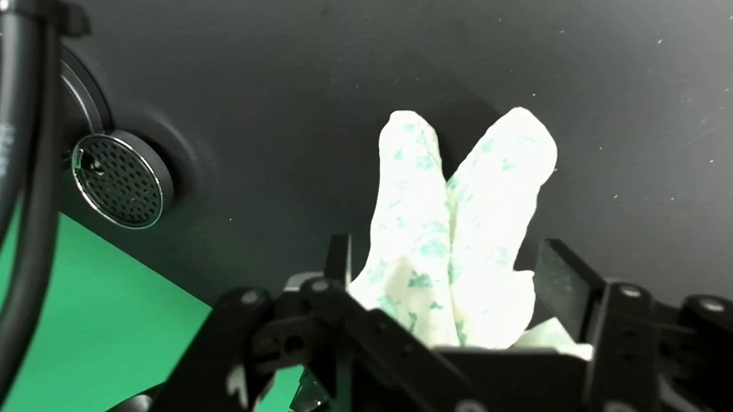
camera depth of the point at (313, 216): 373 mm
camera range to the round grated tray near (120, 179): 369 mm
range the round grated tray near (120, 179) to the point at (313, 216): 172 mm
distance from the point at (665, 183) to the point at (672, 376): 212 mm
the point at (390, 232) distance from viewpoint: 220 mm
